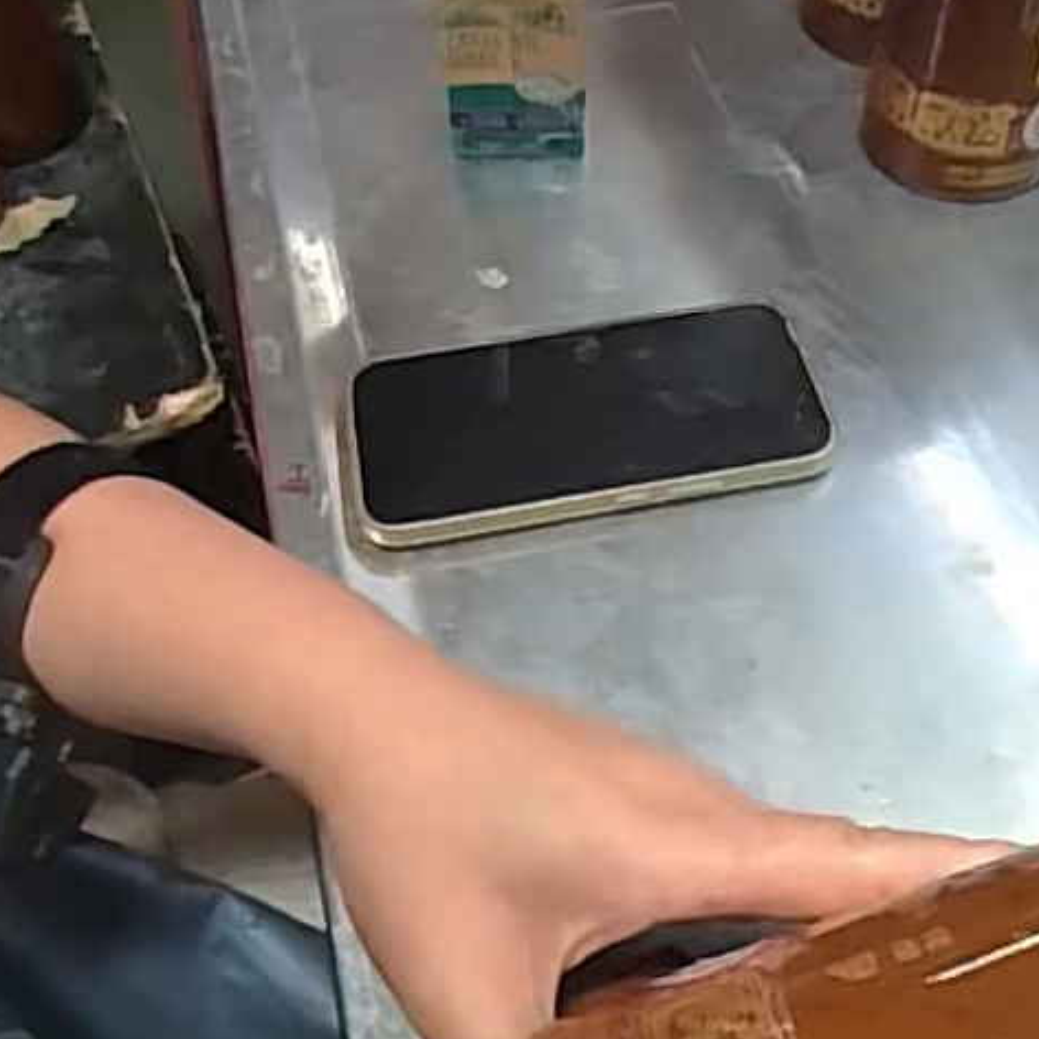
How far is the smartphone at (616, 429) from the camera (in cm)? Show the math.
Edges: (342, 473), (816, 388)
Actual size parallel to the image plane ≈ 16.3 cm
Apparent size = √((816 − 342)² + (473 − 388)²) = 482 px
Focal length ≈ 1260 px
Depth = focal length × actual size / apparent size = 1260 × 16.3 / 482 = 42.6 cm
